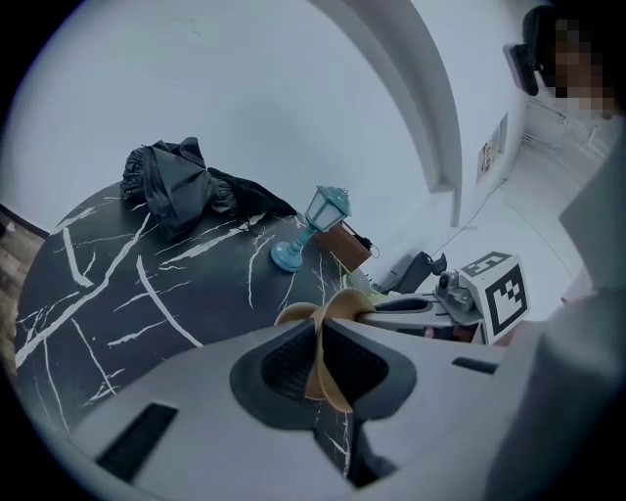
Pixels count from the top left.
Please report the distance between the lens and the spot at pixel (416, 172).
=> 687 millimeters
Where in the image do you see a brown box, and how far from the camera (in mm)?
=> (342, 245), 501 millimeters
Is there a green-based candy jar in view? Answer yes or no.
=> No
